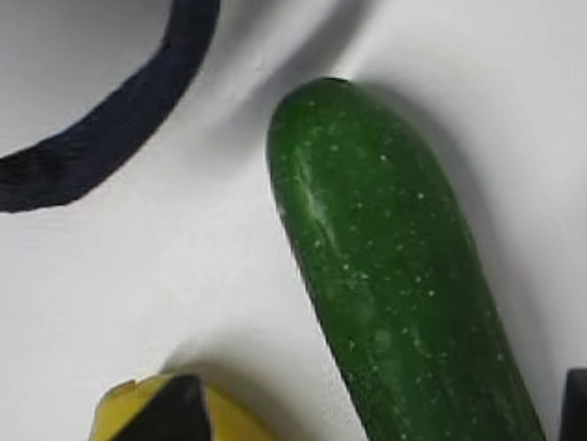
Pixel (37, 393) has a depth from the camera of 29 centimetres.
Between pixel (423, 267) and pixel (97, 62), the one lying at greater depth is pixel (97, 62).
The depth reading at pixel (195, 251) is 27 centimetres.
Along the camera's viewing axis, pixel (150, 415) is 11 centimetres out.
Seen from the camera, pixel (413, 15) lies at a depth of 23 centimetres.
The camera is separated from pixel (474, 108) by 23 centimetres.
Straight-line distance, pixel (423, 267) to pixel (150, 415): 11 centimetres.
